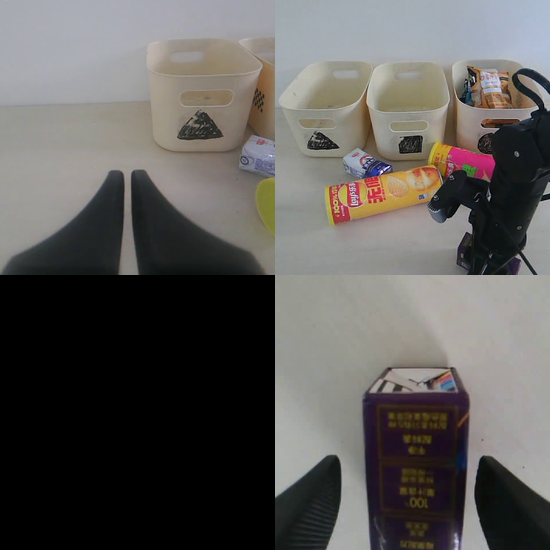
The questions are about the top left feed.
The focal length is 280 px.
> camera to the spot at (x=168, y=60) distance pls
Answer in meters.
0.623
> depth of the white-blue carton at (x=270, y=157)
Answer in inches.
15.9
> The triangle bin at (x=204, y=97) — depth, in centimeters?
49.6
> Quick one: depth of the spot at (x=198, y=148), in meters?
0.472
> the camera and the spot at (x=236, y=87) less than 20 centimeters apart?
no
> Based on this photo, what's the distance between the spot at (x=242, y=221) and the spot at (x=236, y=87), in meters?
0.180
